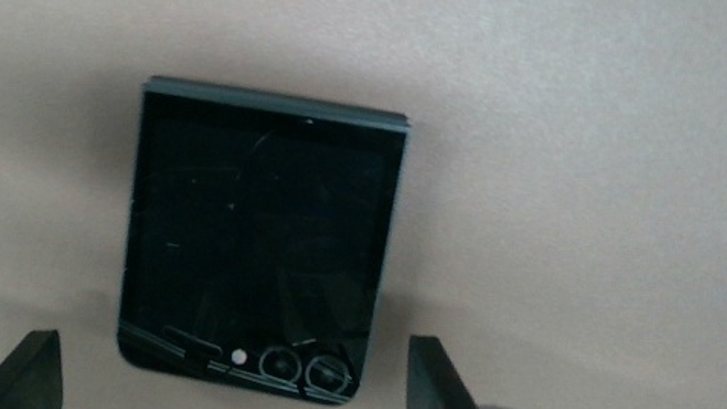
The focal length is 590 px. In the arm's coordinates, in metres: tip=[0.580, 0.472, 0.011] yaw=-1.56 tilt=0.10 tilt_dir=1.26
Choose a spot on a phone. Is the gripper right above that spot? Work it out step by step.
Phone: at (258, 246)
Where the gripper would land: (240, 344)
Gap right in the image ~ 0.006 m
Gap up in the image ~ 0.028 m
Image right, in the arm's axes = (cos(yaw), sin(yaw)) = (cos(-1.56), sin(-1.56)) = (0.011, -1.000)
Image up, in the arm's axes = (-sin(yaw), cos(yaw)) = (1.000, 0.011)
Move = gap right * image right + gap up * image up = 0.006 * (0.011, -1.000) + 0.028 * (1.000, 0.011) = (0.028, -0.006) m
New position = tip + move = (0.580, 0.472) + (0.028, -0.006) = (0.608, 0.466) m
Length of the move = sqrt(0.028**2 + (-0.006)**2) = 0.029 m
Lined up (within 0.02 m)? 0.029 >= 0.02, so no
